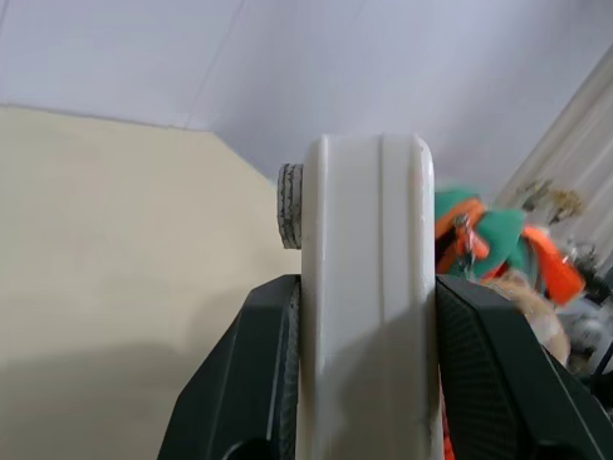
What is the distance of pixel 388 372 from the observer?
8.7 centimetres

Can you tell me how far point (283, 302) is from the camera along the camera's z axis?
0.083 meters

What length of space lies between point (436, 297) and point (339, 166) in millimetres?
32

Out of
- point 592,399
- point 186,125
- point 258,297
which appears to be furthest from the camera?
point 186,125

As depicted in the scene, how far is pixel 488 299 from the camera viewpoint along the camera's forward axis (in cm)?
8.1

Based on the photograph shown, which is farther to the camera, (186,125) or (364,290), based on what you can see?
(186,125)

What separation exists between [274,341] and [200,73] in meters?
0.825

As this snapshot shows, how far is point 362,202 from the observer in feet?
0.322

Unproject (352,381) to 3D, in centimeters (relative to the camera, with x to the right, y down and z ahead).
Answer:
(0.8, 2.7, 8.7)

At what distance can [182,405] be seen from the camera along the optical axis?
0.065m

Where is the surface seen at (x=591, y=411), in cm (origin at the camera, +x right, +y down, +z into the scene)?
(3.6, 2.3, 6.0)

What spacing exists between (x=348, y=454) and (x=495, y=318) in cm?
3.6

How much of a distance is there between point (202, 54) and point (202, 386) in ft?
2.683

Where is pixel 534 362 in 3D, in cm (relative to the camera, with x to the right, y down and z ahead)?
(3.1, 1.8, 6.5)

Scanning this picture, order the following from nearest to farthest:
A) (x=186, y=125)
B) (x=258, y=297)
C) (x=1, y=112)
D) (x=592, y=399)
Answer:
1. (x=592, y=399)
2. (x=258, y=297)
3. (x=1, y=112)
4. (x=186, y=125)

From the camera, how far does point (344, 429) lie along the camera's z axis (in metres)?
0.086

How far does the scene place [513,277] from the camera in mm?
290

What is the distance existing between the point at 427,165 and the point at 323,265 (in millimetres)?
30

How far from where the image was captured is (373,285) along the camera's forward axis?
9.2cm

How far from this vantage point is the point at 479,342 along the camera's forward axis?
0.071 m

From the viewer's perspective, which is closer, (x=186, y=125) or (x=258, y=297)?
(x=258, y=297)
